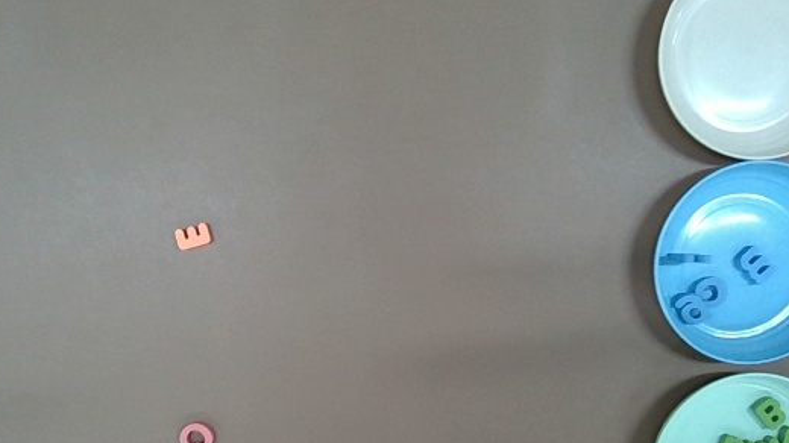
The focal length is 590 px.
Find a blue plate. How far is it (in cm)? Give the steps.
Location: (745, 263)
Edges: (746, 163), (746, 363)
Span in pixels = 363 - 163 = 200 px
Actual span ≈ 19.6 cm
Depth = focal length × actual span / span in pixels = 590 × 19.6 / 200 = 57.8 cm
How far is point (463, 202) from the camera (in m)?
0.578
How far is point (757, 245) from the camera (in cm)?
58.2
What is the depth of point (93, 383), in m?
0.591
